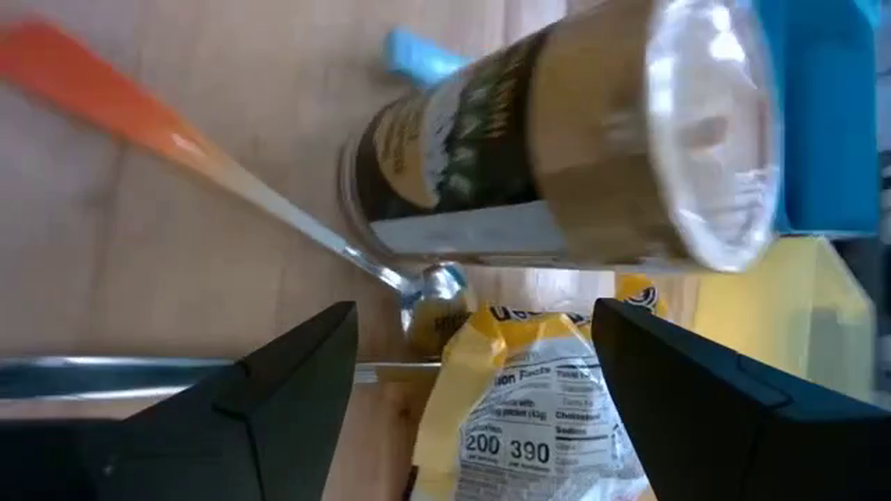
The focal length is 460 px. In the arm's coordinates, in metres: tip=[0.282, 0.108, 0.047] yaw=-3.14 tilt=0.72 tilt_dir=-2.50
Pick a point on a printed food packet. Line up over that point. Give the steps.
Printed food packet: at (536, 416)
Where the gripper would land: (370, 305)
Gap right in the image ≈ 0.033 m
Gap up in the image ≈ -0.032 m
Image right, in the arm's axes = (cos(yaw), sin(yaw)) = (cos(-3.14), sin(-3.14)) = (-1.000, -0.002)
Image up, in the arm's axes = (-sin(yaw), cos(yaw)) = (0.002, -1.000)
Move = gap right * image right + gap up * image up = 0.033 * (-1.000, -0.002) + (-0.032) * (0.002, -1.000) = (-0.033, 0.032) m
New position = tip + move = (0.282, 0.108) + (-0.033, 0.032) = (0.249, 0.140) m
Distance to move = sqrt((-0.033)^2 + 0.032^2) = 0.046 m
Lined up already (within 0.02 m)? 0.046 >= 0.02, so no
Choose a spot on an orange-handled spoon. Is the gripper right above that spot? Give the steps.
Orange-handled spoon: at (209, 159)
Where the gripper would land: (370, 305)
Gap right in the image ≈ -0.053 m
Gap up in the image ≈ 0.045 m
Image right, in the arm's axes = (cos(yaw), sin(yaw)) = (cos(-3.14), sin(-3.14)) = (-1.000, -0.002)
Image up, in the arm's axes = (-sin(yaw), cos(yaw)) = (0.002, -1.000)
Move = gap right * image right + gap up * image up = -0.053 * (-1.000, -0.002) + 0.045 * (0.002, -1.000) = (0.053, -0.045) m
New position = tip + move = (0.282, 0.108) + (0.053, -0.045) = (0.335, 0.063) m
Distance to move = sqrt(0.053^2 + (-0.045)^2) = 0.070 m
Lined up (within 0.02 m)? 0.070 >= 0.02, so no
